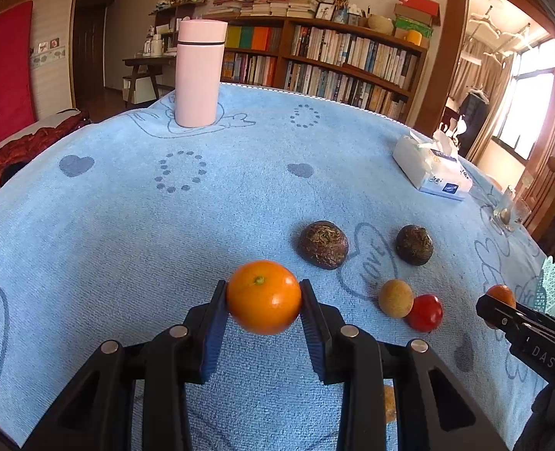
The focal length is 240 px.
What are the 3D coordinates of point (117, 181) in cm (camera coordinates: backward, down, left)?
(-16.7, -3.8, 13.6)

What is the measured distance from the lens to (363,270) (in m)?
0.178

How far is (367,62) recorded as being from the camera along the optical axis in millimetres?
989

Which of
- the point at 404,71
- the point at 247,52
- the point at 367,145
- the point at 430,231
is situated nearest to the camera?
the point at 430,231

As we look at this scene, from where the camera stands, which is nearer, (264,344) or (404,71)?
(264,344)

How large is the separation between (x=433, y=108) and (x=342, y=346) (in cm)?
148.5

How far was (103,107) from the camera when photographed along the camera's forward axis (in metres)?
2.251

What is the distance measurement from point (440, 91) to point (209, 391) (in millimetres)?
1537

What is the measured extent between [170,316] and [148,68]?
315.6cm

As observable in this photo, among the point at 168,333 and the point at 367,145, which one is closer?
the point at 168,333

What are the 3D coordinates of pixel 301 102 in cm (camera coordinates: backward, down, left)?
(-39.0, -22.5, -4.6)

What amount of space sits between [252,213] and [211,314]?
11.9cm

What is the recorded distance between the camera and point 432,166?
0.893ft

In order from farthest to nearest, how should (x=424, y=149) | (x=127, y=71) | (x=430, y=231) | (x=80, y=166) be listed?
(x=127, y=71) → (x=424, y=149) → (x=430, y=231) → (x=80, y=166)

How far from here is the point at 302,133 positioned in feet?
1.085

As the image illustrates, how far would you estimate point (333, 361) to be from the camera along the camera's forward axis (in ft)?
0.212

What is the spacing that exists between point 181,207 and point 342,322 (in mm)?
147

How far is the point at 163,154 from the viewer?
21.8 centimetres

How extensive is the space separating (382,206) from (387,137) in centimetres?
21.2

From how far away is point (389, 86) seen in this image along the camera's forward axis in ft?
3.173

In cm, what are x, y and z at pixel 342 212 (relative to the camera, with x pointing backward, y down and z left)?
(-21.9, -1.2, -6.2)

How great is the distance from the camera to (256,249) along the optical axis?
0.169 metres

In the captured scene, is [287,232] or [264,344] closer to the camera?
[264,344]
